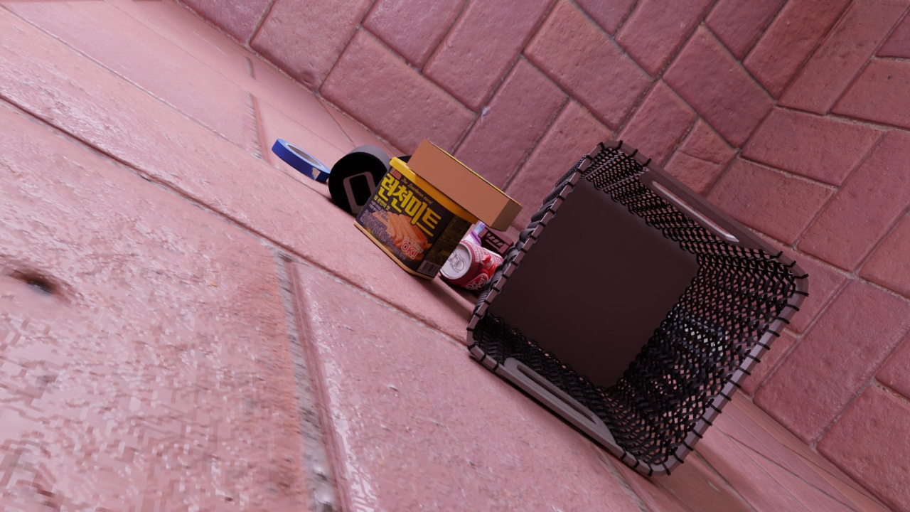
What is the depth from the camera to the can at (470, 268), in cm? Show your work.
Opposite edges: (482, 246), (454, 285)
Real size across the view ≈ 6.7 cm
Apparent size = √((482 - 454)² + (285 - 246)²) = 48 px
Focal length ≈ 650 px
Depth = focal length · real size / apparent size = 650 · 6.7 / 48 = 90.7 cm
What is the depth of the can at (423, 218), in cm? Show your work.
Opposite edges: (372, 192), (451, 253)
Real size across the view ≈ 12.7 cm
Apparent size = √((451 - 372)² + (253 - 192)²) = 100 px
Depth = focal length · real size / apparent size = 650 · 12.7 / 100 = 82.5 cm
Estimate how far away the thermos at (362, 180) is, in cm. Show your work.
Opposite edges: (375, 146), (336, 205)
Real size across the view ≈ 10.7 cm
Apparent size = √((375 - 336)² + (205 - 146)²) = 71 px
Depth = focal length · real size / apparent size = 650 · 10.7 / 71 = 98.0 cm
